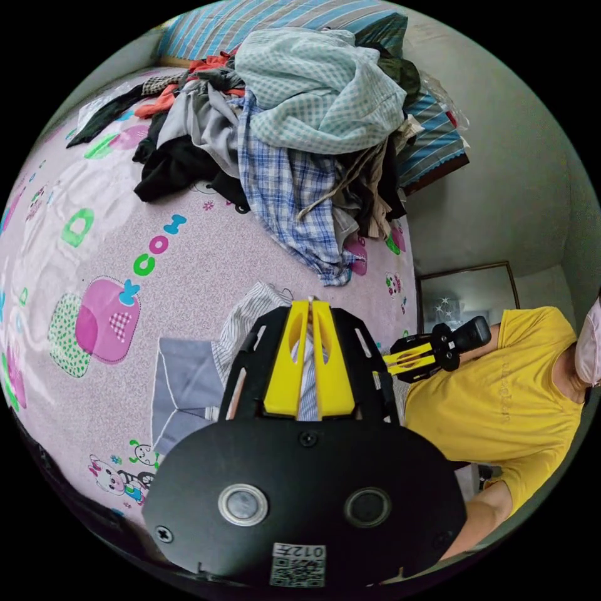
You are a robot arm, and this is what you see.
Give me the range from the camera to pixel 259,357. Answer: 8.0 cm
What's the camera's distance to pixel 224,310? Answer: 34.1 cm
If I'm looking through this camera, how far away is pixel 328,174? Answer: 36.0 cm
How far is pixel 259,206 from where the picture was taken? Answer: 35.6 cm
Find the distance between pixel 240,316 and the camera. Answer: 33.8 cm
pixel 226,310 further than 20 cm from cam Answer: Yes
